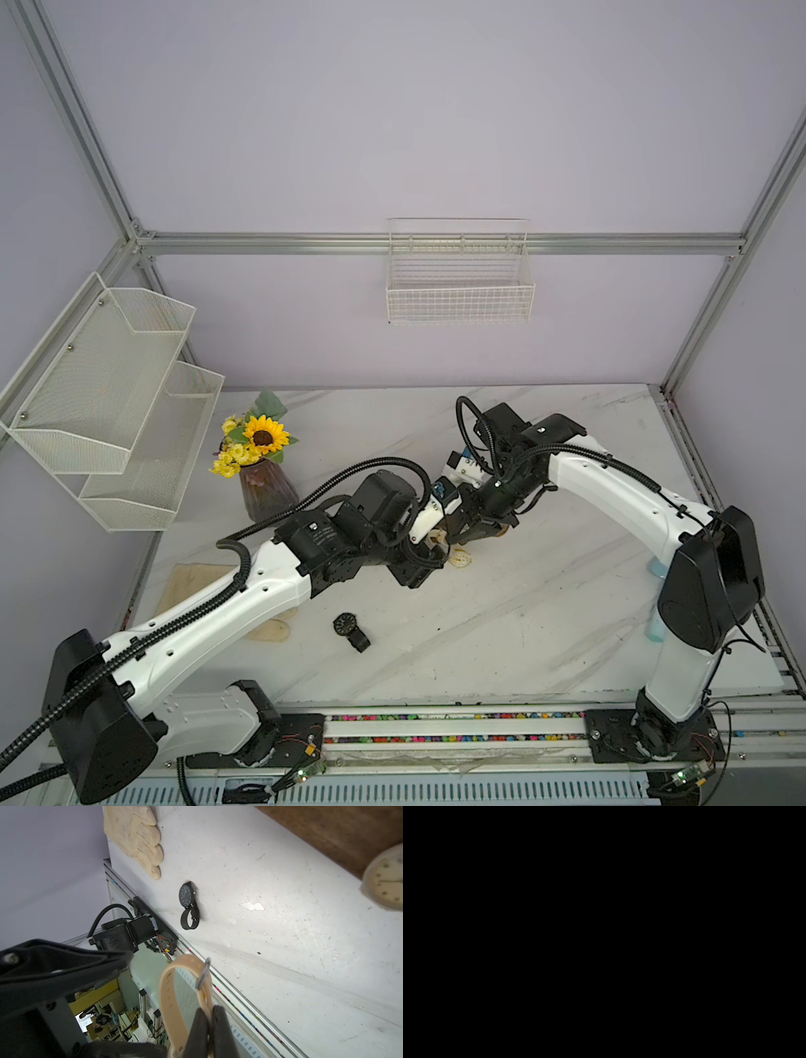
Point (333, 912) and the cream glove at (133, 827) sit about 0.393 m from each other.
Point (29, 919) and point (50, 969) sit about 0.613 m from each other.
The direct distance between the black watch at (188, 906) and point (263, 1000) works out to 0.206 m.
